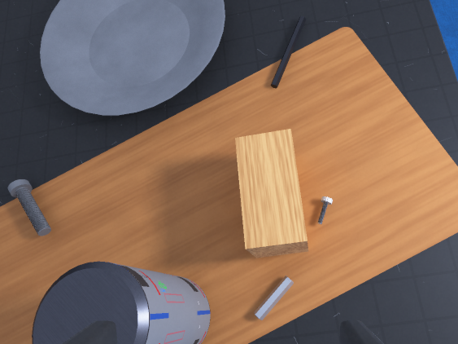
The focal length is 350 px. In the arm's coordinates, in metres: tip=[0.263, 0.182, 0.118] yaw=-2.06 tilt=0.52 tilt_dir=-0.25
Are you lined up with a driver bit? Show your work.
Driver bit: at (273, 297)
Where the gripper would land: (286, 313)
Gap right in the picture ≈ -0.009 m
Gap up in the picture ≈ 0.012 m
Picture right, in the arm's axes = (cos(yaw), sin(yaw)) = (cos(-2.06), sin(-2.06)) = (-0.470, -0.883)
Picture up, in the arm's axes = (-sin(yaw), cos(yaw)) = (0.883, -0.470)
Move = gap right * picture right + gap up * picture up = -0.009 * (-0.470, -0.883) + 0.012 * (0.883, -0.470) = (0.015, 0.002) m
New position = tip + move = (0.263, 0.182) + (0.015, 0.002) = (0.278, 0.184) m
Length of the move = sqrt(0.015^2 + 0.002^2) = 0.015 m
Lined up (within 0.02 m)? 0.015 < 0.02, so yes
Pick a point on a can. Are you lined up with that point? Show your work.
Can: at (137, 310)
Where the gripper would land: (286, 313)
Gap right in the picture ≈ -0.067 m
Gap up in the picture ≈ 0.004 m
Picture right, in the arm's axes = (cos(yaw), sin(yaw)) = (cos(-2.06), sin(-2.06)) = (-0.470, -0.883)
Picture up, in the arm's axes = (-sin(yaw), cos(yaw)) = (0.883, -0.470)
Move = gap right * picture right + gap up * picture up = -0.067 * (-0.470, -0.883) + 0.004 * (0.883, -0.470) = (0.035, 0.057) m
New position = tip + move = (0.263, 0.182) + (0.035, 0.057) = (0.298, 0.239) m
Length of the move = sqrt(0.035^2 + 0.057^2) = 0.067 m
Lined up (within 0.02 m)? 0.067 >= 0.02, so no
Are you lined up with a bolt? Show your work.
Bolt: at (325, 202)
Where the gripper would land: (286, 313)
Gap right in the picture ≈ 0.036 m
Gap up in the picture ≈ 0.090 m
Picture right, in the arm's axes = (cos(yaw), sin(yaw)) = (cos(-2.06), sin(-2.06)) = (-0.470, -0.883)
Picture up, in the arm's axes = (-sin(yaw), cos(yaw)) = (0.883, -0.470)
Move = gap right * picture right + gap up * picture up = 0.036 * (-0.470, -0.883) + 0.090 * (0.883, -0.470) = (0.063, -0.074) m
New position = tip + move = (0.263, 0.182) + (0.063, -0.074) = (0.326, 0.108) m
Length of the move = sqrt(0.063^2 + (-0.074)^2) = 0.097 m
Lined up (within 0.02 m)? 0.097 >= 0.02, so no
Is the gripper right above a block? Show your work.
Block: at (270, 195)
Where the gripper would land: (286, 313)
Gap right in the picture ≈ -0.006 m
Gap up in the picture ≈ 0.084 m
Picture right, in the arm's axes = (cos(yaw), sin(yaw)) = (cos(-2.06), sin(-2.06)) = (-0.470, -0.883)
Picture up, in the arm's axes = (-sin(yaw), cos(yaw)) = (0.883, -0.470)
Move = gap right * picture right + gap up * picture up = -0.006 * (-0.470, -0.883) + 0.084 * (0.883, -0.470) = (0.077, -0.034) m
New position = tip + move = (0.263, 0.182) + (0.077, -0.034) = (0.340, 0.148) m
Length of the move = sqrt(0.077^2 + (-0.034)^2) = 0.084 m
Lined up (within 0.02 m)? 0.084 >= 0.02, so no
